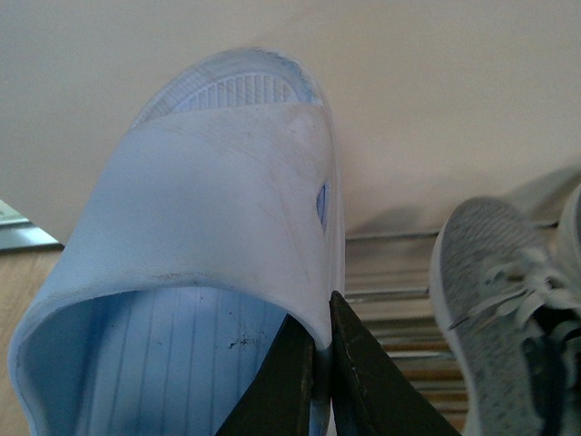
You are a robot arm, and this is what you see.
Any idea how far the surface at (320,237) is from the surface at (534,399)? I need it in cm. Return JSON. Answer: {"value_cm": 18.4}
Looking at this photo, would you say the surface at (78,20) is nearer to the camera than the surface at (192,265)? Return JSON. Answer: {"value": false}
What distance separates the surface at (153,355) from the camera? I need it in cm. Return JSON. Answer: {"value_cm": 12.6}
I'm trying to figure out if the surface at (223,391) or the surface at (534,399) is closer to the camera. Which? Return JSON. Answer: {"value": "surface at (223,391)"}
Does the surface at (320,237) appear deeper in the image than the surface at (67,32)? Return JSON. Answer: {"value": false}
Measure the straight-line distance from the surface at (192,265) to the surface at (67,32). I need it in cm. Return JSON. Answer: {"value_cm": 24.5}
